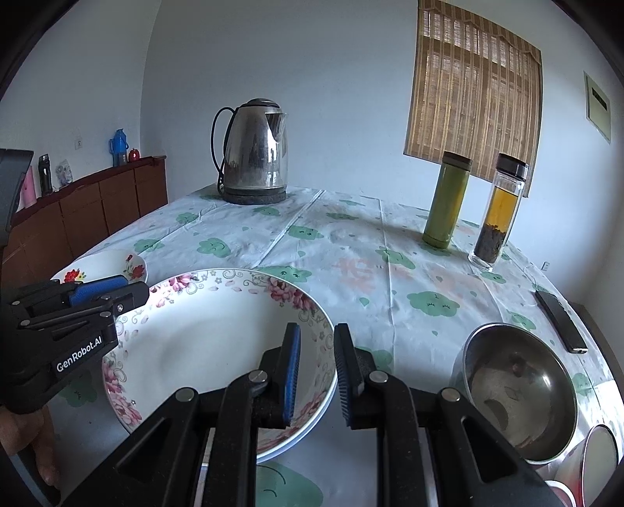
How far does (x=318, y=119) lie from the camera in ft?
4.845

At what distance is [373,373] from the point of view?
0.075 m

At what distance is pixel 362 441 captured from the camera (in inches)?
5.03

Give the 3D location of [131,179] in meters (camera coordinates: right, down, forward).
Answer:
(-1.582, -0.770, 1.517)

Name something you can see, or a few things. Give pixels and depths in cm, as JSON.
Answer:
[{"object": "floral tablecloth", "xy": [351, 250], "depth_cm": 36.2}, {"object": "pink-flowered plate", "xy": [203, 343], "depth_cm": 17.8}]

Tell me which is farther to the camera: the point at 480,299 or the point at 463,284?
the point at 463,284

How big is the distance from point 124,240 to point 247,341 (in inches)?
12.76

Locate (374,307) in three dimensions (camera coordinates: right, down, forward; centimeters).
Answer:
(6.6, 4.2, 25.4)

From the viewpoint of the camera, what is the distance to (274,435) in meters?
0.107

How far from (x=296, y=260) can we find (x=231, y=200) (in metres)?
0.292

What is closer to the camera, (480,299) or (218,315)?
(218,315)

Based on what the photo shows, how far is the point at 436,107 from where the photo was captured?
1277 millimetres

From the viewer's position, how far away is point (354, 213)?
0.514 m

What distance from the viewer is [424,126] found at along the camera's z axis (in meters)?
1.380

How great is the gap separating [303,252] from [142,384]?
266 millimetres

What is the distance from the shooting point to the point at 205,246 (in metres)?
0.328

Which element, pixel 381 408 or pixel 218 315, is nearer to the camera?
pixel 381 408

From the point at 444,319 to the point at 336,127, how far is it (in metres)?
1.632
